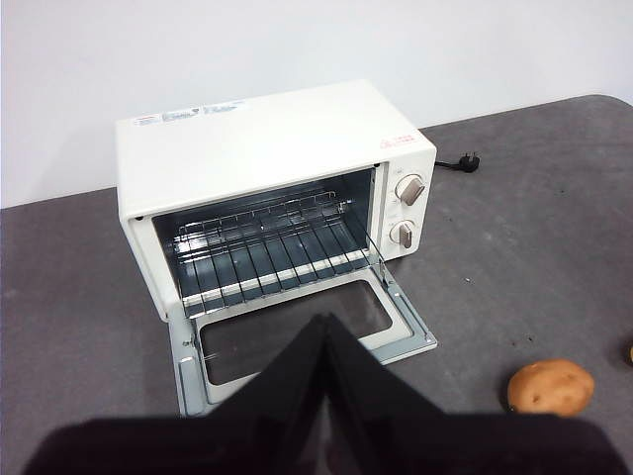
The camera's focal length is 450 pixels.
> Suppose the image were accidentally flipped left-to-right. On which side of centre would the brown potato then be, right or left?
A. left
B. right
A
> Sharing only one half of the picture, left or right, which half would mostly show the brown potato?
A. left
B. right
B
